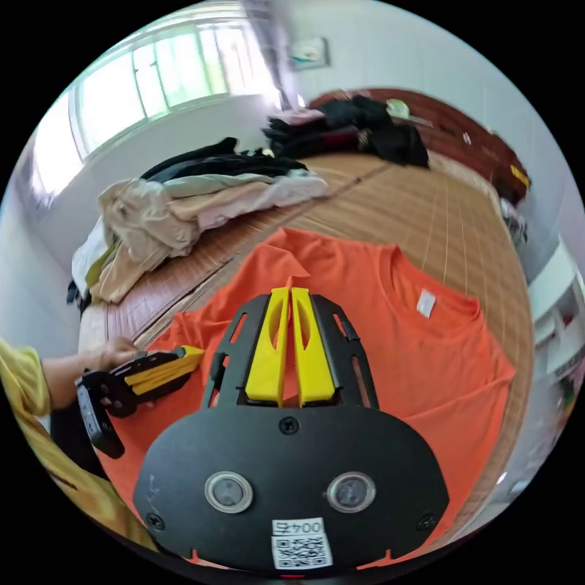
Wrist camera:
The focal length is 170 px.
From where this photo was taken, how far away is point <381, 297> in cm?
about 27.0 centimetres
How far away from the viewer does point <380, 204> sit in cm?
about 44.6 centimetres
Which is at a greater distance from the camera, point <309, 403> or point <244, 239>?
point <244, 239>
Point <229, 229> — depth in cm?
about 43.3 centimetres
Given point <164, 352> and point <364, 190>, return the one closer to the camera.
point <164, 352>
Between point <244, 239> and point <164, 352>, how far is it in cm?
about 30.5 centimetres
